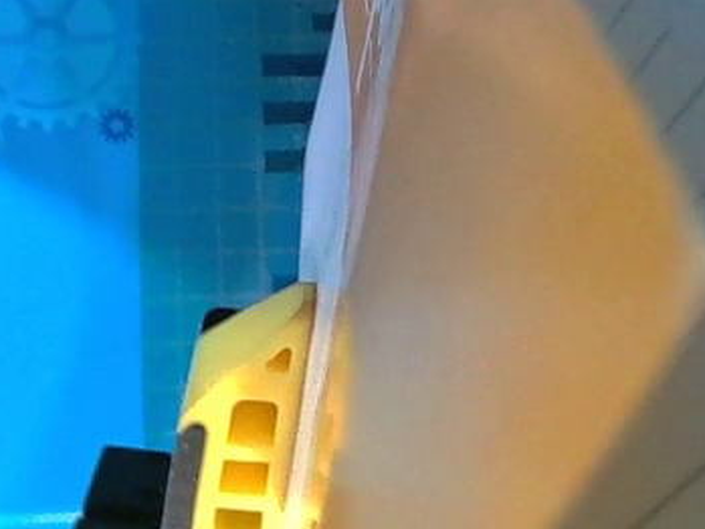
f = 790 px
- Along the viewing direction, how far away is the spot at [213, 285]? Reply in plain English.
- It's roughly 68.4 centimeters from the lens.
- Along the viewing direction, how far away is the spot at [196, 25]? Reply in plain English.
- It's roughly 71.1 centimeters from the lens.
- Along the viewing direction, how far away is the spot at [229, 146]? Reply in plain English.
- It's roughly 70.0 centimeters from the lens.
